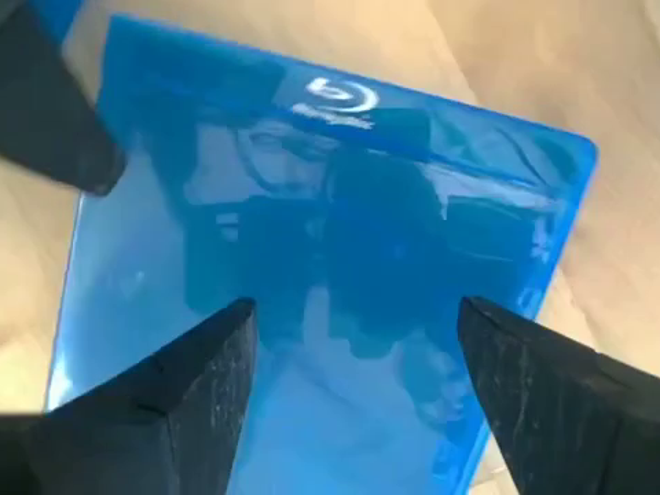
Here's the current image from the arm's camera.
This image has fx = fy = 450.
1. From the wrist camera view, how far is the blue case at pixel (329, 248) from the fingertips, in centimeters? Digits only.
2.7
